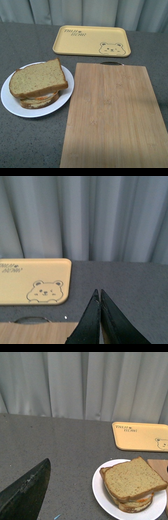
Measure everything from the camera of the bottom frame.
(1) As the gripper's camera sees it, which way, up or down, to aim at the plate @ (100, 492)?
A) down
B) up
Solution: A
(2) Advance the TCP 30 centimetres along its approach direction: would it remain short of the plate @ (100, 492)?
A) Yes
B) No
Solution: B
